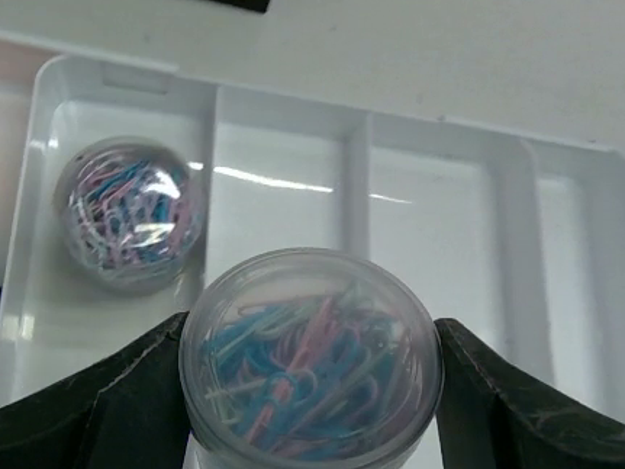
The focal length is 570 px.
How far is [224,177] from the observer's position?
1.016 ft

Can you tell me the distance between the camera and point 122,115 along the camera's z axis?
0.998 feet

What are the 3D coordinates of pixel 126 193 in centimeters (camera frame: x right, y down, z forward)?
(-8.0, -1.7, 25.0)

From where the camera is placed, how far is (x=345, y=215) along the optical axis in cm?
32.3

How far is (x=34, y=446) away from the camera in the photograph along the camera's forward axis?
2.70 inches

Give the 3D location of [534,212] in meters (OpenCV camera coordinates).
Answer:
(0.128, -0.013, 0.324)

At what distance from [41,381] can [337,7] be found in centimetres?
27.6

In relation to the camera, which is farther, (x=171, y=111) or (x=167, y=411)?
(x=171, y=111)

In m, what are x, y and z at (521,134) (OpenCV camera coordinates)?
(0.121, -0.058, 0.328)

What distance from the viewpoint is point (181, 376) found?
0.126 meters

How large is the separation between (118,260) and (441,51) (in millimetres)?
259

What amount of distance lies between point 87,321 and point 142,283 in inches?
1.48

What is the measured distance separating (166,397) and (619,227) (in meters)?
0.323

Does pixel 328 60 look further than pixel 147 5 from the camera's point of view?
Yes

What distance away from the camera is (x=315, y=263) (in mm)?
140

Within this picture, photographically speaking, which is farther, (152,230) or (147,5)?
(147,5)

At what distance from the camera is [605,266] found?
35.3cm

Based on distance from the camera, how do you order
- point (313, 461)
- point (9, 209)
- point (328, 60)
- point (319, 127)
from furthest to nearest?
point (328, 60) > point (319, 127) > point (9, 209) > point (313, 461)

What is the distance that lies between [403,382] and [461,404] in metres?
0.016

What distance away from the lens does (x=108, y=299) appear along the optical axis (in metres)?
0.274

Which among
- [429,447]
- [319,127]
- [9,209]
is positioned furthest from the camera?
[319,127]

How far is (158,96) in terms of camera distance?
29.8 centimetres

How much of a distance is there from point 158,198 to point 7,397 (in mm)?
109
